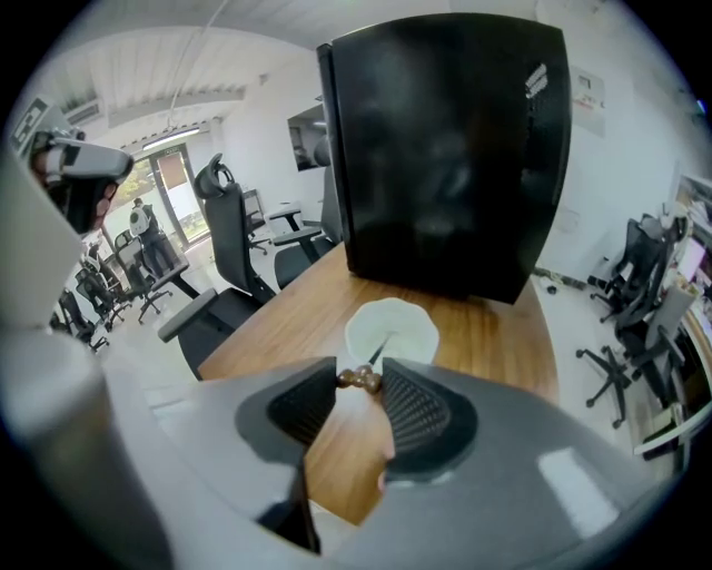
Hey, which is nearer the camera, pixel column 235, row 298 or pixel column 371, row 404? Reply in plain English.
Pixel column 371, row 404 sits closer.
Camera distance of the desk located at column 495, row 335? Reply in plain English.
It's 23.8 cm away.
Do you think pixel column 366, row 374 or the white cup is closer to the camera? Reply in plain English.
Pixel column 366, row 374 is in front.
